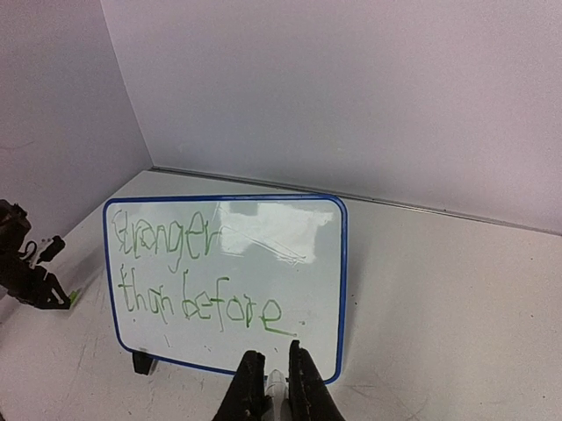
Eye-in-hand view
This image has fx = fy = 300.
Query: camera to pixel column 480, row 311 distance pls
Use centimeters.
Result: 34.7
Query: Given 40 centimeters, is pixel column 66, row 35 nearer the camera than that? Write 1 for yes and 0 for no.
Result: 0
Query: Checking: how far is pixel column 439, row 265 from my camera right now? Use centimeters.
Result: 43.1
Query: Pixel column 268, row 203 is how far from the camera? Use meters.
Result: 0.300
